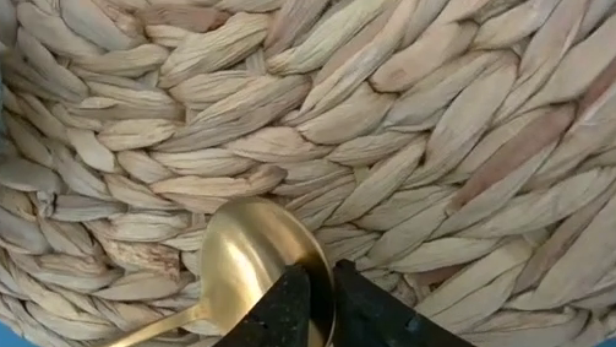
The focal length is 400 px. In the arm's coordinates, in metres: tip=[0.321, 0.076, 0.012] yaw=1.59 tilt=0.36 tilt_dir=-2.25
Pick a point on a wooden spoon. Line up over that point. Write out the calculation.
Wooden spoon: at (250, 269)
Going straight down, the gripper lands at: (320, 270)
Offset right in the picture ≈ -0.018 m
Offset up in the picture ≈ 0.001 m
Picture right, in the arm's axes = (cos(yaw), sin(yaw)) = (cos(1.59), sin(1.59)) = (-0.019, 1.000)
Picture up, in the arm's axes = (-sin(yaw), cos(yaw)) = (-1.000, -0.019)
Move = offset right · picture right + offset up · picture up = -0.018 · (-0.019, 1.000) + 0.001 · (-1.000, -0.019) = (-0.001, -0.018) m
New position = tip + move = (0.321, 0.076) + (-0.001, -0.018) = (0.320, 0.058) m
Length of the move = √((-0.001)² + (-0.018)²) = 0.018 m
Already lined up (within 0.02 m)? 0.018 < 0.02, so yes
